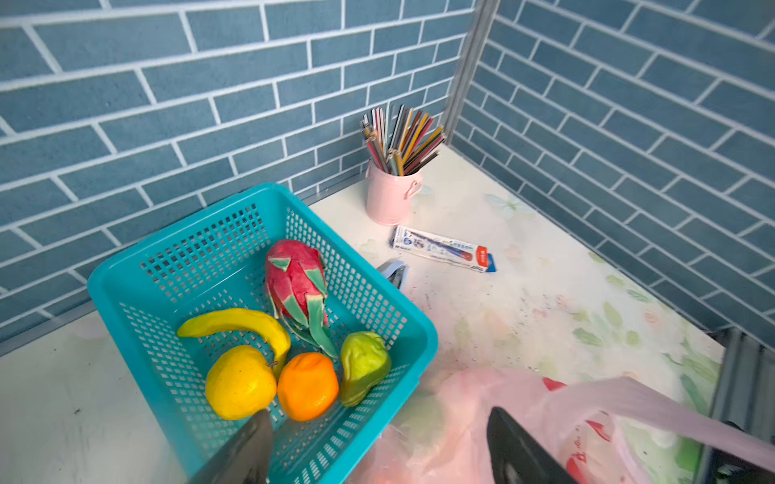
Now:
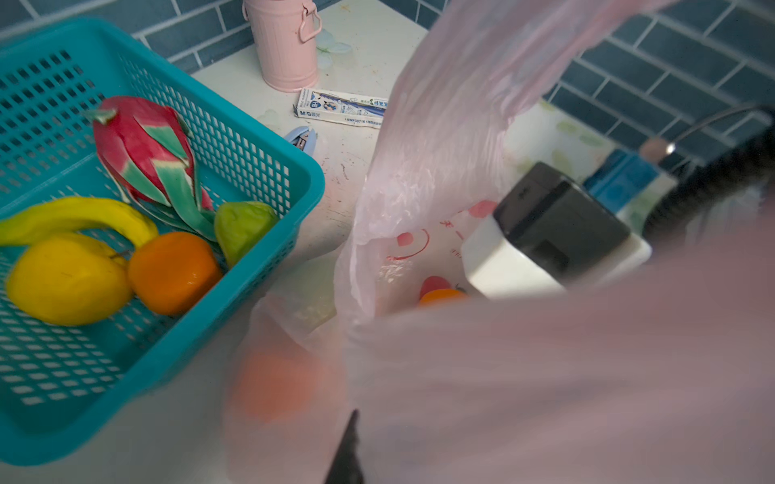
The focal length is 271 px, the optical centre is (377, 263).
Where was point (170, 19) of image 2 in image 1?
[310, 168]
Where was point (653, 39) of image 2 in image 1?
[693, 228]
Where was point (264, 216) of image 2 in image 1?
[383, 352]
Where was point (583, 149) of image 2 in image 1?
[631, 303]
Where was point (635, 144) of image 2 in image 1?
[682, 304]
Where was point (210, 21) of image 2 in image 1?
[333, 166]
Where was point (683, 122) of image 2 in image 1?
[724, 294]
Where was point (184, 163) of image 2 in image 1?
[323, 296]
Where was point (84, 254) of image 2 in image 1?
[257, 369]
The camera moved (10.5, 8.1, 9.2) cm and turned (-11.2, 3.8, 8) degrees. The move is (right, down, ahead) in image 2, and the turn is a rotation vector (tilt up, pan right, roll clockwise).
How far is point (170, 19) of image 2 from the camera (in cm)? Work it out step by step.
In image 1: (310, 168)
Lens distortion: small, but non-square pixels can throw off triangulation
Depth by eye ≈ 40.3 cm
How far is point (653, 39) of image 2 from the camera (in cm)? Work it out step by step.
In image 1: (693, 228)
Lens distortion: small, but non-square pixels can throw off triangulation
Depth by eye ≈ 42.1 cm
